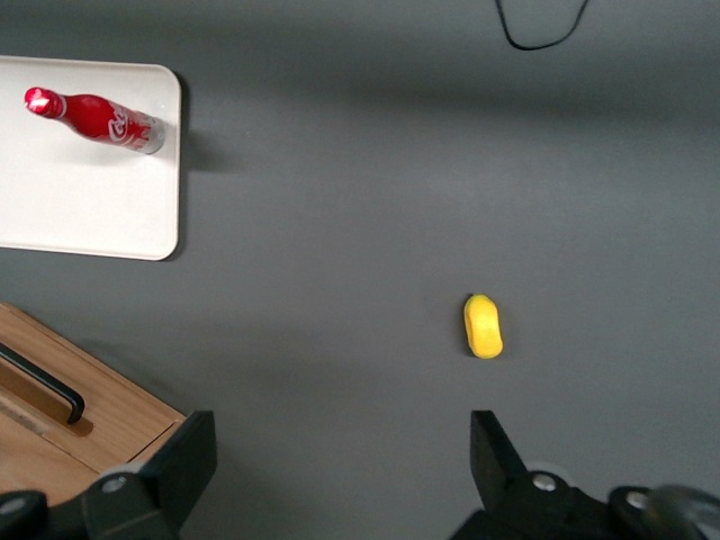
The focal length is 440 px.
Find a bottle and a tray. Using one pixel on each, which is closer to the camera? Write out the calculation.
Bottle: at (93, 117), depth ~ 47.2 cm
Tray: at (75, 194), depth ~ 61.7 cm
Depths: 47.2 < 61.7
Closer: bottle
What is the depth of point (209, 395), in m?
0.64
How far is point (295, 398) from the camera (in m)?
0.63
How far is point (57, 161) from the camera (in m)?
0.61
